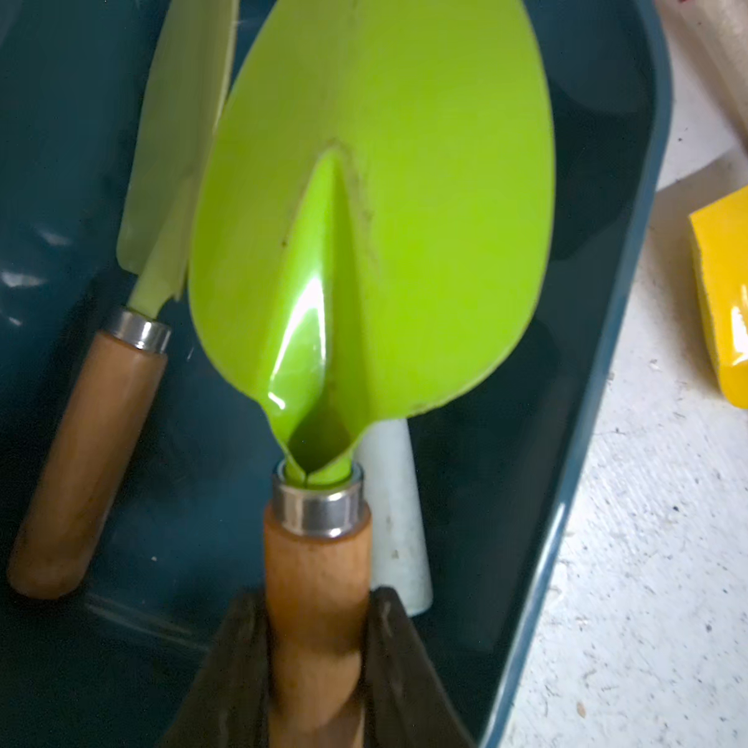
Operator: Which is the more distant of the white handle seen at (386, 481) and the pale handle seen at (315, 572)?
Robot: white handle
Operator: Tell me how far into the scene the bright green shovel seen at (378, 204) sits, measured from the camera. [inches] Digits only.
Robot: 2.9
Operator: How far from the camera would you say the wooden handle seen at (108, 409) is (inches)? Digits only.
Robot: 5.1
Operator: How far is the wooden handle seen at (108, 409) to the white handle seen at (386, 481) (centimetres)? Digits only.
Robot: 9.0
